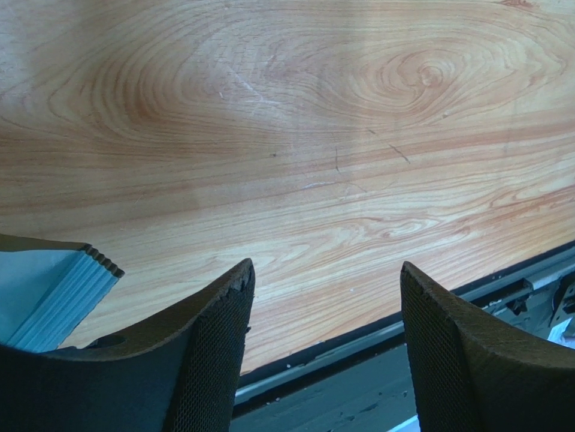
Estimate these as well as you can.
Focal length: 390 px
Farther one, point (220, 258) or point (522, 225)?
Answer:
It would be point (522, 225).
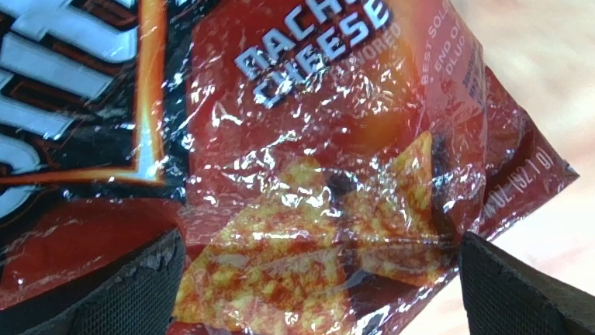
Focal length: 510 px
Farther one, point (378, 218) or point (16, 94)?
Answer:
It would be point (378, 218).
